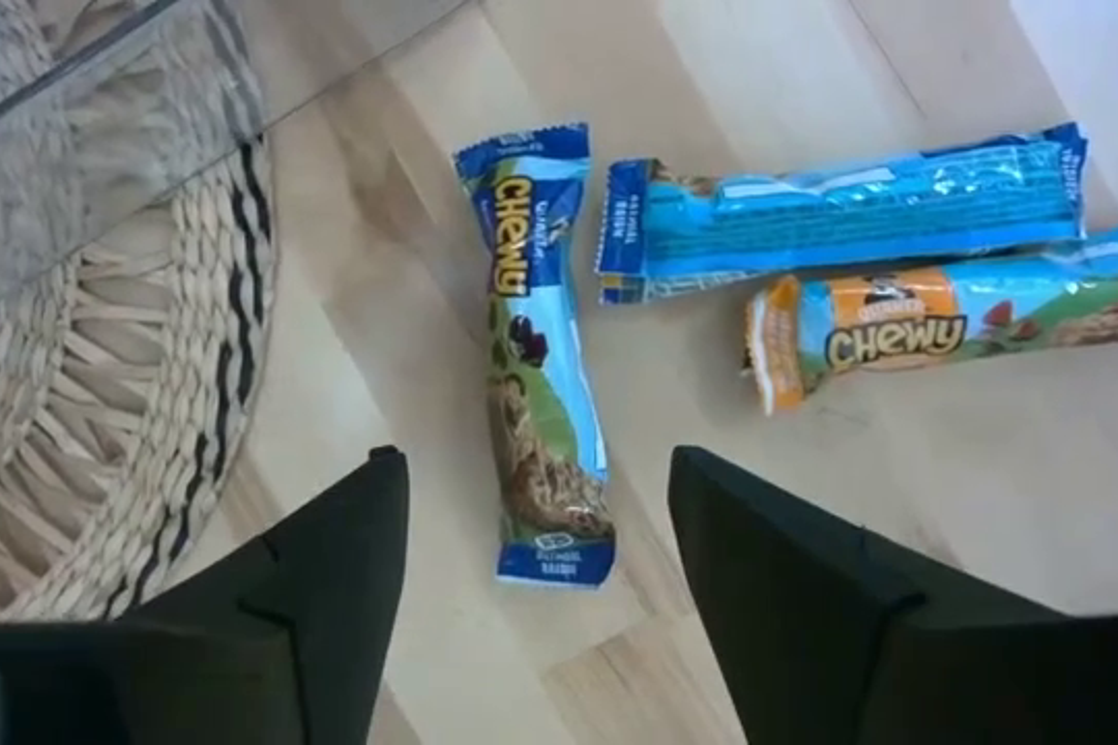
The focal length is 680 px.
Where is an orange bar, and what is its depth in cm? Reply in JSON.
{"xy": [961, 311], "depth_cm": 17.5}
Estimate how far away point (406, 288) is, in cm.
20.8
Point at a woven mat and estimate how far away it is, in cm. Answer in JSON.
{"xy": [63, 394], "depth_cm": 21.4}
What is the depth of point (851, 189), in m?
0.178
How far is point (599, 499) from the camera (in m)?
0.189
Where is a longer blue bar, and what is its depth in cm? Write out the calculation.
Position in the image: (847, 207)
Edges: (602, 234), (1082, 190)
Span in the image = √((1082 − 602)² + (234 − 190)²) = 482 px
True span ≈ 12.9 cm
Distance from the camera = focal length × true span ÷ span in the image = 680 × 12.9 ÷ 482 = 18.2 cm
